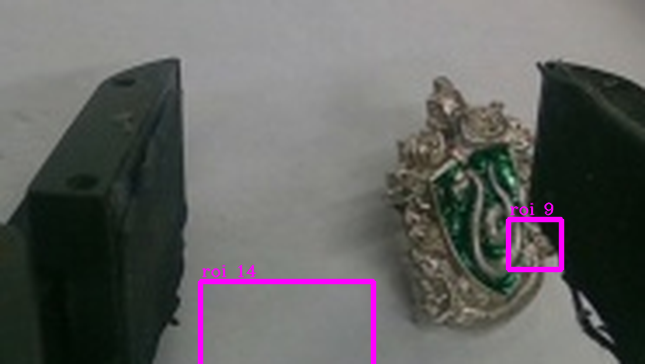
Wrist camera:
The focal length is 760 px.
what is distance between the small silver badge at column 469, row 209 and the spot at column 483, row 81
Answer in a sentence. Between the small silver badge at column 469, row 209 and the spot at column 483, row 81, the distance is 41 millimeters.
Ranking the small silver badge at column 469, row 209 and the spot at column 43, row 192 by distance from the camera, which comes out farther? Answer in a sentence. Of the small silver badge at column 469, row 209 and the spot at column 43, row 192, the camera is farther from the small silver badge at column 469, row 209.
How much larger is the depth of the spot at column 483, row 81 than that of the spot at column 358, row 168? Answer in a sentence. The range offset of the spot at column 483, row 81 beyond the spot at column 358, row 168 is 23 millimeters.
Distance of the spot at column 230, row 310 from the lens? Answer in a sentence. Along the camera's viewing axis, the spot at column 230, row 310 is 107 millimeters out.
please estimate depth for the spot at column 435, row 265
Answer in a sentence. In camera coordinates, the spot at column 435, row 265 has a depth of 118 millimeters.
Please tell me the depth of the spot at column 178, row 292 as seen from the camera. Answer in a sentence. The camera sees the spot at column 178, row 292 at a depth of 103 millimeters.
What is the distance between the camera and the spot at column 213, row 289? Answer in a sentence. The camera sees the spot at column 213, row 289 at a depth of 107 millimeters.
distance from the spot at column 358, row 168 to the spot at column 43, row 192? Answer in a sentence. As the crow flies, the spot at column 358, row 168 to the spot at column 43, row 192 is 70 millimeters.
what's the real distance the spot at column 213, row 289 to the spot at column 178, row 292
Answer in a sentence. The actual distance between the spot at column 213, row 289 and the spot at column 178, row 292 is close to 6 millimeters.
